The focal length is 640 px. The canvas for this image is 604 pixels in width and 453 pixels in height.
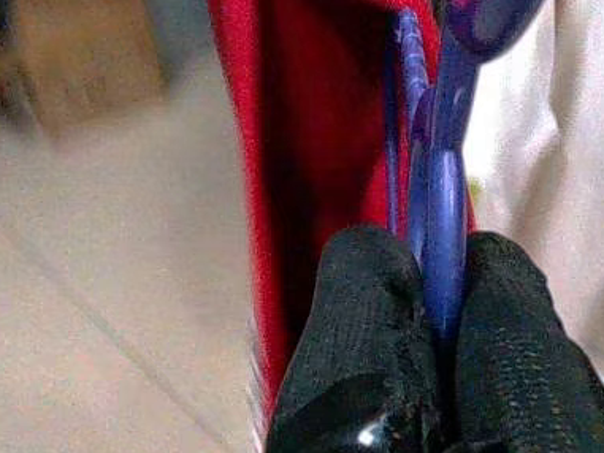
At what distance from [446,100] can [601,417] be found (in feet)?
0.128

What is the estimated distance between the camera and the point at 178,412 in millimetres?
960

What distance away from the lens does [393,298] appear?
7.1 centimetres

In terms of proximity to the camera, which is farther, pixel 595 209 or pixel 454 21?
pixel 595 209

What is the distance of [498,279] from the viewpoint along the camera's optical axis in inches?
2.95

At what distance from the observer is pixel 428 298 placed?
7.7cm

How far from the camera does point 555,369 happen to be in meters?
0.061

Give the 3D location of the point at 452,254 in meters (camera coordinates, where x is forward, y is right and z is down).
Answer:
(0.078, 0.019, 0.003)

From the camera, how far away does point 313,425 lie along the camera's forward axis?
60 millimetres

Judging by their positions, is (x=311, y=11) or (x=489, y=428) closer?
(x=489, y=428)

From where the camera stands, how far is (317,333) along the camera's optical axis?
0.229ft

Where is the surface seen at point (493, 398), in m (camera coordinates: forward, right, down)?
(0.060, 0.018, 0.016)

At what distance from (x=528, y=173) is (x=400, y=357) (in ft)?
1.941

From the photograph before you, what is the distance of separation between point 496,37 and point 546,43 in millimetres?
531

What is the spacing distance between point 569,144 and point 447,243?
1.955 feet

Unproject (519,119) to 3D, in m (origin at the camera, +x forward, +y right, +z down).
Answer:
(0.568, 0.199, -0.098)

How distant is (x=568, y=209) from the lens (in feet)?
2.125

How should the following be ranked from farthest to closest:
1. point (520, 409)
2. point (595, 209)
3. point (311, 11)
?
point (595, 209)
point (311, 11)
point (520, 409)

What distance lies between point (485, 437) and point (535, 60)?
1.786ft

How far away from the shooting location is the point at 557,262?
2.246 ft

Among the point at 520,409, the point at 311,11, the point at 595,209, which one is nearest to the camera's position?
the point at 520,409
